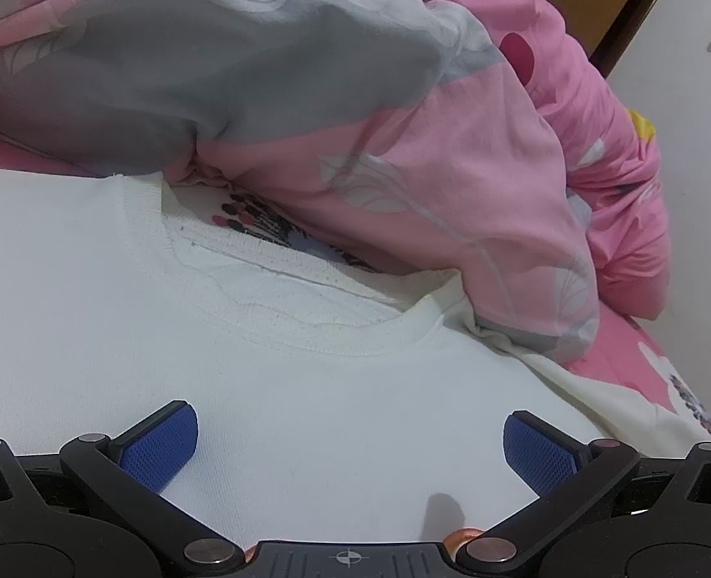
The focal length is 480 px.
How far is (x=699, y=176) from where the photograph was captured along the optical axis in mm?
1272

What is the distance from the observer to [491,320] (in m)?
0.305

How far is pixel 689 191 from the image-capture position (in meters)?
1.303

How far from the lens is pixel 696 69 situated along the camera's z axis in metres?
1.317

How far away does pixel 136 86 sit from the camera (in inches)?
7.92

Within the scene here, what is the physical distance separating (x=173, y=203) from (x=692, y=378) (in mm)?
1466

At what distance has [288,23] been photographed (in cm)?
19.3

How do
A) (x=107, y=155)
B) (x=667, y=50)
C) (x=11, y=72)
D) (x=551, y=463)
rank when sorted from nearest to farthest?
(x=551, y=463), (x=11, y=72), (x=107, y=155), (x=667, y=50)

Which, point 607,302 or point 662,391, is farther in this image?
point 607,302

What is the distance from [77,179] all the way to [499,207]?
22.8 cm

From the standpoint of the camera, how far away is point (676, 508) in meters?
0.061

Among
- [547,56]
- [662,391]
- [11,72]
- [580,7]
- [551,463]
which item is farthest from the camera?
[580,7]

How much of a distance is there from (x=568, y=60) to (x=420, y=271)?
10.43 inches

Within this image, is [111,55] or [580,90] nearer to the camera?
[111,55]

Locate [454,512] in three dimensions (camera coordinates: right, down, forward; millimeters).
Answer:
(37, 82, 160)

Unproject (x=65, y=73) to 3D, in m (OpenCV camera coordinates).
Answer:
(-0.142, -0.107, 0.185)

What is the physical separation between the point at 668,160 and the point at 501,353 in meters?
1.583

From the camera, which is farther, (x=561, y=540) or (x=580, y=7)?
(x=580, y=7)

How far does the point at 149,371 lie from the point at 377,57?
0.176 m

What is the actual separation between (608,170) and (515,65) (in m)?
0.300

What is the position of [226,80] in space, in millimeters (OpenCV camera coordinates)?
(-62, -102, 211)

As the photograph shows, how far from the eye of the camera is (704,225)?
1229 mm

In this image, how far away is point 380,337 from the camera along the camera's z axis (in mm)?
231
